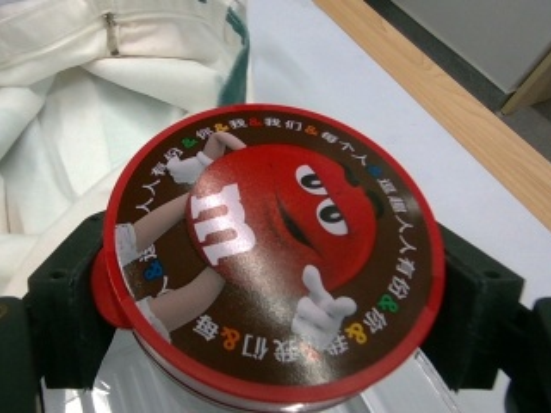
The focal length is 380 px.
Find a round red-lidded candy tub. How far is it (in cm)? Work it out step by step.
Pixel: (267, 276)
Opposite edges: (146, 146), (394, 367)
Apparent span = √((394 − 146)² + (367 − 146)²) = 332 px
Actual span ≈ 6.7 cm
Depth = focal length × actual span / apparent span = 380 × 6.7 / 332 = 7.7 cm
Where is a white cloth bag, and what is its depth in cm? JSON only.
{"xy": [4, 123], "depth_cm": 28.0}
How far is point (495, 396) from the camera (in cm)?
22.6
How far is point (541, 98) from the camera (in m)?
1.30
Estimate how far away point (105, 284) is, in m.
0.07
